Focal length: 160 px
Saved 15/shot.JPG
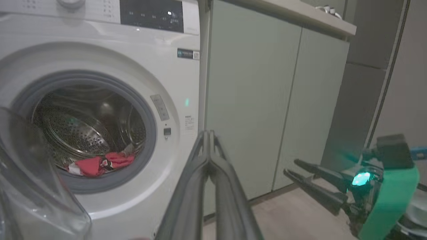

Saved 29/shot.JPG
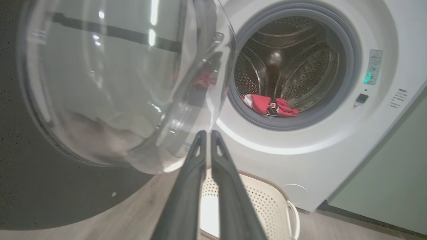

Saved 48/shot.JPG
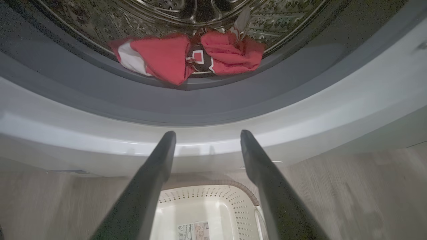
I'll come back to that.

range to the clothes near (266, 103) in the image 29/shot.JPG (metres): 0.576
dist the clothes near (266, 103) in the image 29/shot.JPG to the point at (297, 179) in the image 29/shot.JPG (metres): 0.297
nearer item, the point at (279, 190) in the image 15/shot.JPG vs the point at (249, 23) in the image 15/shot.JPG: point at (249, 23) in the image 15/shot.JPG
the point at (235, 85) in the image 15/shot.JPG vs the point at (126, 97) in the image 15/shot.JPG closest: point at (126, 97) in the image 15/shot.JPG
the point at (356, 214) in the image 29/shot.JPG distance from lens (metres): 0.621
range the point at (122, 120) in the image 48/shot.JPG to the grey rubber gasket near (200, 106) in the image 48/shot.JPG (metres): 0.101
